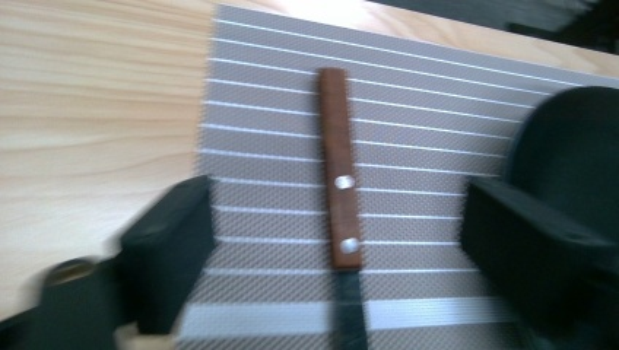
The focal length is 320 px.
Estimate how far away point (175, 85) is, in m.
0.15
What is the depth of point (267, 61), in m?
0.17
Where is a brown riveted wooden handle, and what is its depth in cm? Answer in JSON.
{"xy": [345, 229], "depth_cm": 13.4}
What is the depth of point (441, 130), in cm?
17.8
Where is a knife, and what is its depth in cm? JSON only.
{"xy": [351, 336], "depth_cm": 11.4}
